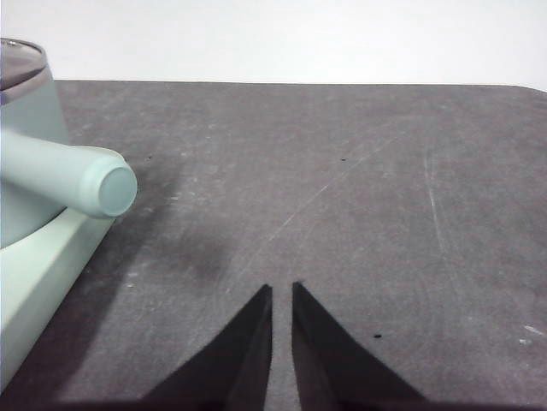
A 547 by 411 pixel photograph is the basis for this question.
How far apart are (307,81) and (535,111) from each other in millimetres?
363

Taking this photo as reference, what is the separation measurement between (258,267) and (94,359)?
0.406ft

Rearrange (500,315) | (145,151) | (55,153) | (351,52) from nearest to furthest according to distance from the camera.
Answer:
(55,153) < (500,315) < (145,151) < (351,52)

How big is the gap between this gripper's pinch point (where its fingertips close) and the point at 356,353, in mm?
45

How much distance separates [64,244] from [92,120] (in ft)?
1.155

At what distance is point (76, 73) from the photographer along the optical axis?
2.261 feet

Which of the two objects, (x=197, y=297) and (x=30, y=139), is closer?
(x=30, y=139)

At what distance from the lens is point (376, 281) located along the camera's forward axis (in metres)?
0.289

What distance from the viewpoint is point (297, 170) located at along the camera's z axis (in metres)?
0.426

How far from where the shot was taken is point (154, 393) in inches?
2.75

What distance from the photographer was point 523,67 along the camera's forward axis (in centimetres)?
66.1

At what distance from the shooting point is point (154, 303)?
268mm

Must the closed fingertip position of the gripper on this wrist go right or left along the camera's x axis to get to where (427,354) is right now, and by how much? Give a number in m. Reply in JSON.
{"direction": "right", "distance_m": 0.090}

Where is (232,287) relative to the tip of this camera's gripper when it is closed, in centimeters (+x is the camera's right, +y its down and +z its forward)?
(-3.6, 3.1, 15.8)

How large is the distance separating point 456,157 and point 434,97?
0.220 metres

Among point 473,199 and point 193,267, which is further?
point 473,199

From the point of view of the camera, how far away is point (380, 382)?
0.071 metres

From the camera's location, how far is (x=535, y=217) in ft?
1.176

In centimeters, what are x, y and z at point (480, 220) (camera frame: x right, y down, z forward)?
(18.3, 1.5, 35.3)

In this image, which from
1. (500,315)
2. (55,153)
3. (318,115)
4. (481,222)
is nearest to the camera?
(55,153)

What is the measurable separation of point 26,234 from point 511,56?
2.413 ft

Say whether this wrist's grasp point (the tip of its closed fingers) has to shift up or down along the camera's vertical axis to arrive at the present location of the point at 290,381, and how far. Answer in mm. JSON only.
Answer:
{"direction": "down", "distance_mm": 72}

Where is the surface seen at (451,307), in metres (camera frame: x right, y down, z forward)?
(0.119, 0.072, 0.268)

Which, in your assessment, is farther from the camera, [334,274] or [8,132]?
[334,274]

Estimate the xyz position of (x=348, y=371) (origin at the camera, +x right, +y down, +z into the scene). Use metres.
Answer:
(0.013, 0.032, 0.074)

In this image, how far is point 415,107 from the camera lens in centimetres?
59.6

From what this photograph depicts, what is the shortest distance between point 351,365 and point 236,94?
0.604 m
